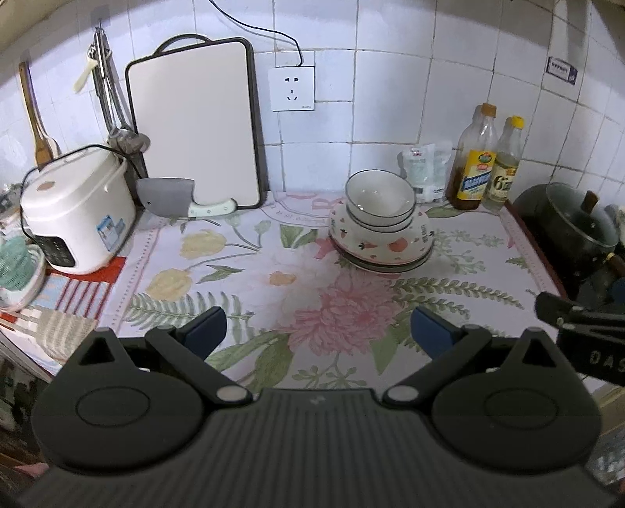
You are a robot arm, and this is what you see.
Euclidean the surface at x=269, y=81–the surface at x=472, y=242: 52.8 centimetres
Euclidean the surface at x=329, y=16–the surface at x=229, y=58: 20.6 centimetres
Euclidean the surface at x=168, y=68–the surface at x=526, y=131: 81.5 centimetres
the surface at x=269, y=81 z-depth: 51.3 centimetres
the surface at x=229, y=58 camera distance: 44.4 centimetres
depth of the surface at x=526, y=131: 54.2 centimetres
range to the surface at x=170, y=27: 40.5 centimetres
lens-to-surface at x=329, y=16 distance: 42.9 centimetres
